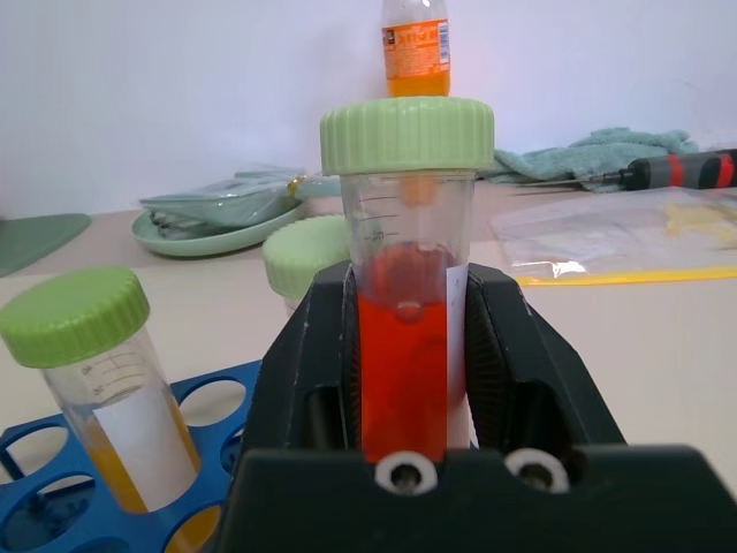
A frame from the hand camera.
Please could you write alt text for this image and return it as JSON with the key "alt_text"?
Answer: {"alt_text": "Black gripper holding a green-capped tube of red liquid beside a blue tube rack on a pale table"}
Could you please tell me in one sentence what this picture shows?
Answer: A black gripper is holding a clear tube of red liquid with a light green cap above a pale tabletop.
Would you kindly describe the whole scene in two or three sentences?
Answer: In the foreground, a dark gripper holds a green-capped tube of red liquid, with a blue rack and more green-capped tubes nearby. Behind them on the pale table are a pale green plate with a plastic-wrapped item on it, a bottle with an orange label, a bluish-green towel, a tool with a black and red handle, and a clear plastic bag with a yellow edge. A plain pale wall forms the background.
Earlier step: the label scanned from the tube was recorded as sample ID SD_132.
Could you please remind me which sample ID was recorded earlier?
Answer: The recorded sample ID was SD_132.
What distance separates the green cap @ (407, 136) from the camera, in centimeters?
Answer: 7.3
